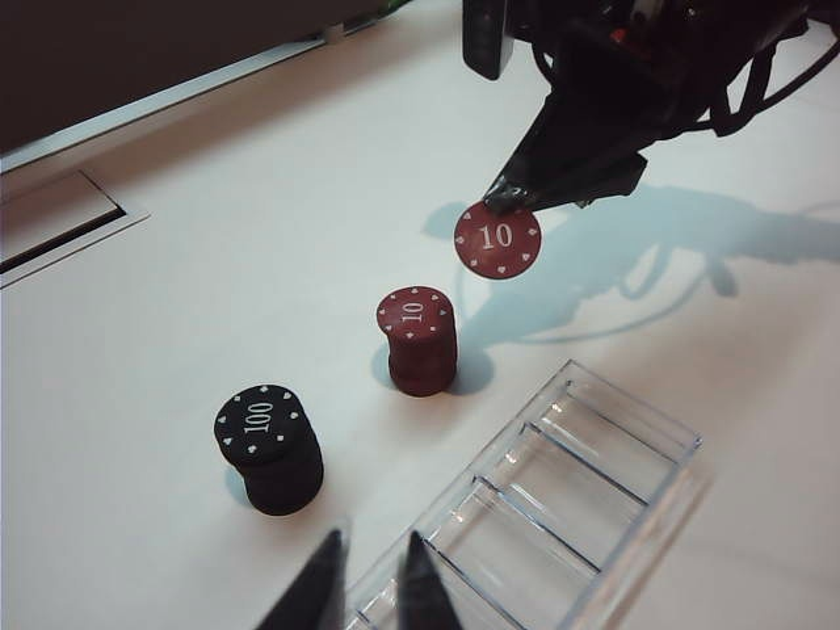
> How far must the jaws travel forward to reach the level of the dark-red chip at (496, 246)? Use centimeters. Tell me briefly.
About 18.0 cm.
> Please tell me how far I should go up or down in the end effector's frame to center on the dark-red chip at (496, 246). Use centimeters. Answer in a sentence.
Go 2.0 cm down.
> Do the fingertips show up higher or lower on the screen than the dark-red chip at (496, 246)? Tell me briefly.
In the photo, the fingertips appear lower than the dark-red chip at (496, 246).
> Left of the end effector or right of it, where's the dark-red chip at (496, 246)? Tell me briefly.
Right.
